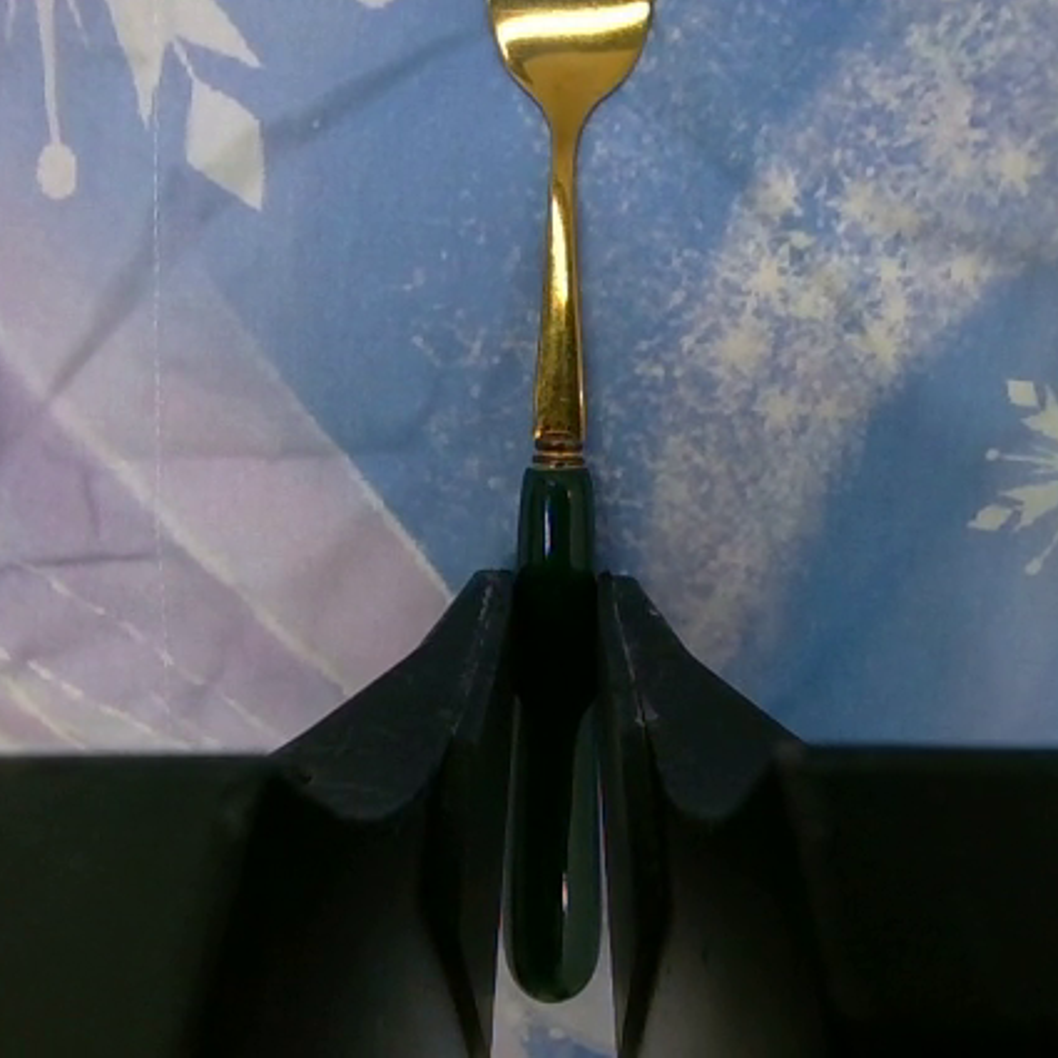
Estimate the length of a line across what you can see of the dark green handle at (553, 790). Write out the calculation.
Physical span: about 7.9 cm
Edge pixels: (553, 469), (553, 1001)
Span in the image = 1001 - 469 = 532 px
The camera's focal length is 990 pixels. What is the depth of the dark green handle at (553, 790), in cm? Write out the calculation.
Depth = focal length * physical span / span in the image = 990 * 7.9 / 532 = 14.7 cm
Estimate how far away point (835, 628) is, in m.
0.155
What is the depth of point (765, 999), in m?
0.043
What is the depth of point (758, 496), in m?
0.151
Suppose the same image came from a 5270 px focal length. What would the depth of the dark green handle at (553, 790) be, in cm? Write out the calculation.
Depth = focal length * physical span / span in the image = 5270 * 7.9 / 532 = 78.3 cm
